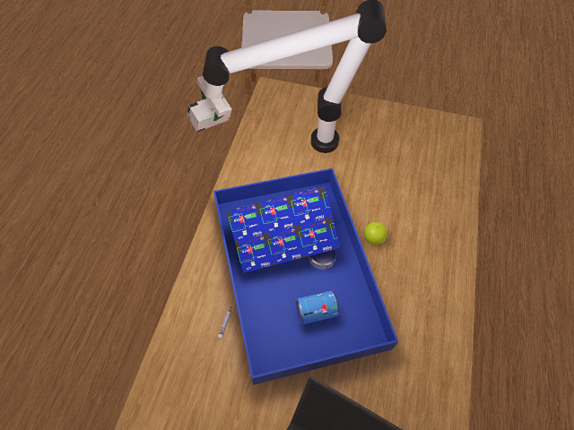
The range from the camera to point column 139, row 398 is 1.23 meters.
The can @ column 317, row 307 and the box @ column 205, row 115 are 0.74 meters apart.
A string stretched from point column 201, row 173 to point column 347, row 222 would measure 1.16 meters.
